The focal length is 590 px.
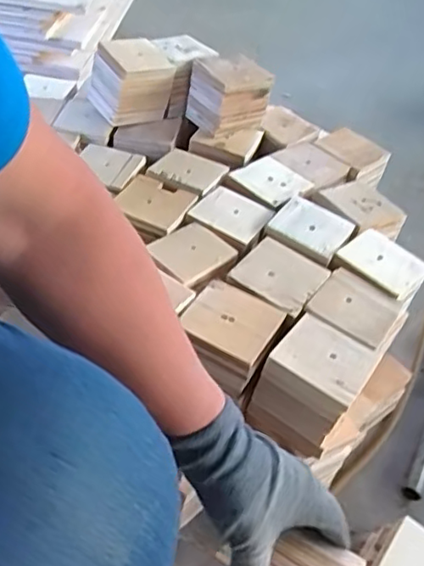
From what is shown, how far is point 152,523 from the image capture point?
27.0 cm

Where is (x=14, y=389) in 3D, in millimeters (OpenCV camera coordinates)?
(-88, 47, 262)

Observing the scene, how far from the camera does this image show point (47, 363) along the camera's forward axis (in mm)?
282

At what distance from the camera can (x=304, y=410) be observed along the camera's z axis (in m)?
0.600

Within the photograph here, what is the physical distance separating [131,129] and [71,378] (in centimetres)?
63.6

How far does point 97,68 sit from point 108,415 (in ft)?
2.262

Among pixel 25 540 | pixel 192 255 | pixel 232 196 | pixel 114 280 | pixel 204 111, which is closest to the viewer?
pixel 25 540

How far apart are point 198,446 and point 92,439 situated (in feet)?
0.633

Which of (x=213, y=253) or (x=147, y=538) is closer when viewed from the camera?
(x=147, y=538)

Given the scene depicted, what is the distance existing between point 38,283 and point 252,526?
23.3 centimetres

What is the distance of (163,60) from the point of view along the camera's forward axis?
33.21 inches

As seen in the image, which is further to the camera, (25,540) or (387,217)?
(387,217)

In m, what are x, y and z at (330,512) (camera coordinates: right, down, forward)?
(0.095, 0.185, 0.499)

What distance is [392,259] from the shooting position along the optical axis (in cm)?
73.7

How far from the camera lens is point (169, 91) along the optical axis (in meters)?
0.859

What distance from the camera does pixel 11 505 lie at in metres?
0.234

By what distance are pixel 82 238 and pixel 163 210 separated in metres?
0.381

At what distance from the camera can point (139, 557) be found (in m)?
0.265

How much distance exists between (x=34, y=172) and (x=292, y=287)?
1.319ft

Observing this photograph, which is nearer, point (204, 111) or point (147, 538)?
point (147, 538)

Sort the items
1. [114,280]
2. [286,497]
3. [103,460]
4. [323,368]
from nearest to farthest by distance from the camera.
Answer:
[103,460]
[114,280]
[286,497]
[323,368]

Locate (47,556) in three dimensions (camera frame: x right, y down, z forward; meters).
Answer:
(-0.064, 0.105, 0.233)

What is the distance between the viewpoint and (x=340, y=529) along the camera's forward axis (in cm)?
50.9
